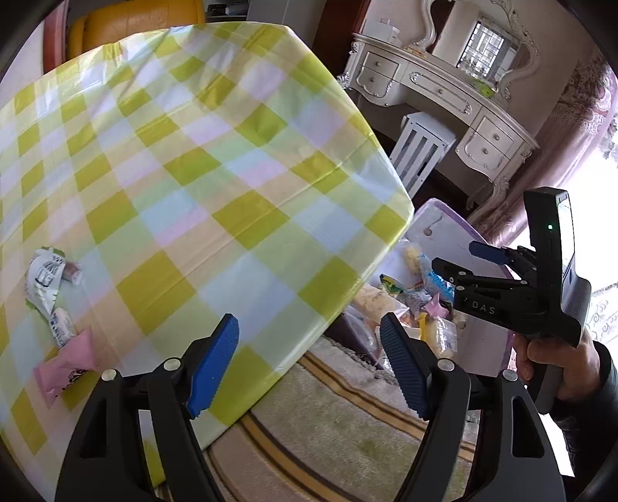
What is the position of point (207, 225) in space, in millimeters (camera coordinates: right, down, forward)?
(-94, -29, 203)

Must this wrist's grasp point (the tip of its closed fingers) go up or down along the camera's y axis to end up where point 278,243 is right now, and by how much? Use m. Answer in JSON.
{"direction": "up", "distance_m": 0.047}

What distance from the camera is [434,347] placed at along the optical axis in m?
0.283

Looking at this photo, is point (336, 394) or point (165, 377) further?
point (336, 394)

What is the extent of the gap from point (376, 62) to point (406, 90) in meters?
0.273

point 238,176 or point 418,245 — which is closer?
point 238,176

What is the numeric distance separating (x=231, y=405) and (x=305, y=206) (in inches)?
7.65

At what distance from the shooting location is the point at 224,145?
0.266m

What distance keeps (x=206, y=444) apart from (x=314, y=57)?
0.430 metres

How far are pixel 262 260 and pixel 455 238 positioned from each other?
36.8 centimetres

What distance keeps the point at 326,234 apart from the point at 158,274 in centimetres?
15.8

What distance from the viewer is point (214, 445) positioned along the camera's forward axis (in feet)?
0.374

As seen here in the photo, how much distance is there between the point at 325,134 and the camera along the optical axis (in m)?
0.282

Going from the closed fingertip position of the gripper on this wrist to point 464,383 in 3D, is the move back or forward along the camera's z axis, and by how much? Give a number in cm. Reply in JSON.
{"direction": "back", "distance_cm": 7.3}

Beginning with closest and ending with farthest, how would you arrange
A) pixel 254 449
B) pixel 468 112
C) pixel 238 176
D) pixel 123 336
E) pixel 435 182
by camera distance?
1. pixel 254 449
2. pixel 123 336
3. pixel 238 176
4. pixel 468 112
5. pixel 435 182

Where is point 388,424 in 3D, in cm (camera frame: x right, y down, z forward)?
(4.8, 10.4, 11.5)

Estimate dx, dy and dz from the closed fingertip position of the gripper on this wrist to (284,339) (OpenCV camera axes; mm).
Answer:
(-18, 26, 37)

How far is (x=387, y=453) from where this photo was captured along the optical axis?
0.097 metres

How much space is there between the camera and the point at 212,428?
0.393 feet

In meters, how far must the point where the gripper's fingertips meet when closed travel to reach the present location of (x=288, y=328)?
0.049

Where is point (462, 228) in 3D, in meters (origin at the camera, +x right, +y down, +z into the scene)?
(0.277, -0.053, 0.366)

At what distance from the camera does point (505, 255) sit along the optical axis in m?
0.197

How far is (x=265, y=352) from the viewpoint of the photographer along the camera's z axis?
0.159m

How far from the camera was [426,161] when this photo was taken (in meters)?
1.006

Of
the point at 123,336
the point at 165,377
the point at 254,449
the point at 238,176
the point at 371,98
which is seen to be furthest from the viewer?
the point at 371,98

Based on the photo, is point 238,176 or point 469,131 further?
point 469,131

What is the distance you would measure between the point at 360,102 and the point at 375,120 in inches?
7.37
